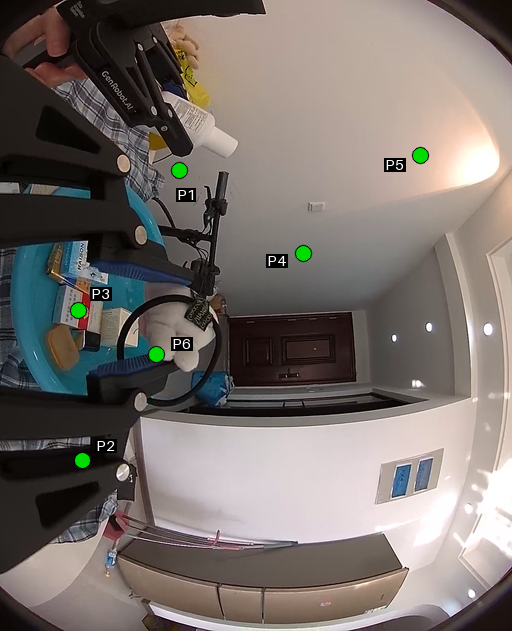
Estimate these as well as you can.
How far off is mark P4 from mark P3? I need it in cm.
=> About 185.1 cm
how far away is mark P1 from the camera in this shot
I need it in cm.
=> About 100.1 cm
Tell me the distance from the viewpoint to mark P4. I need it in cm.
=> About 192.9 cm
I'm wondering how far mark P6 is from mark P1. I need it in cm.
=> About 119.7 cm
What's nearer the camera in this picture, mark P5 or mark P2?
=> Mark P2
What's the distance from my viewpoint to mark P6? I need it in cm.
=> About 9.1 cm
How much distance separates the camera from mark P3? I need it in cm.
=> About 29.2 cm
